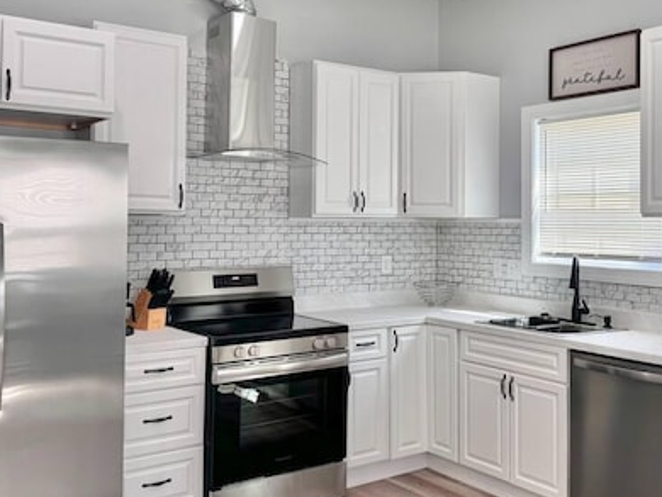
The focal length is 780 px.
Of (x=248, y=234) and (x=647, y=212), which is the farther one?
(x=248, y=234)

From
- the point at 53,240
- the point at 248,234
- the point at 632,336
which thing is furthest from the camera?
the point at 248,234

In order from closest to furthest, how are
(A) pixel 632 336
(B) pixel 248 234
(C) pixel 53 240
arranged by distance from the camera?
(C) pixel 53 240 < (A) pixel 632 336 < (B) pixel 248 234

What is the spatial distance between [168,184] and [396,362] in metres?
1.59

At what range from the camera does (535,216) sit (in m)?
4.61

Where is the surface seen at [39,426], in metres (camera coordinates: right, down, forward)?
(-1.12, 0.69, 3.17)

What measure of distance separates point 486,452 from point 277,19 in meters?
2.74

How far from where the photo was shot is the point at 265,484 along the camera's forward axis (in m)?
3.89

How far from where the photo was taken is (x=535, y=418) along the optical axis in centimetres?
385

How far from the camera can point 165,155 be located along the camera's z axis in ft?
12.8

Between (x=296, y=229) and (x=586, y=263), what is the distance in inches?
67.7

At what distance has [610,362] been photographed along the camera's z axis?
3.45 meters

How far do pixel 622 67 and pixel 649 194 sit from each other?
854mm

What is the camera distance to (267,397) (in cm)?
388

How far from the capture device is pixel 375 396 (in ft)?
14.3

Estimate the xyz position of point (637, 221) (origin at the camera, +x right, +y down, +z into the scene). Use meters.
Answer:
(1.63, -0.14, 4.02)

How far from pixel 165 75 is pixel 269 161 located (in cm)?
84

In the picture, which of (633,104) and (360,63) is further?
(360,63)

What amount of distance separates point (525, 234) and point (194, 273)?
6.45ft

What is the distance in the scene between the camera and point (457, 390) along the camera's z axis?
4348 mm

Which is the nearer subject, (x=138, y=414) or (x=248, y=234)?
(x=138, y=414)

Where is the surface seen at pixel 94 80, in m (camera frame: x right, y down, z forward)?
(-1.04, -0.75, 3.51)

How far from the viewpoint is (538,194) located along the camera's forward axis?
461 centimetres
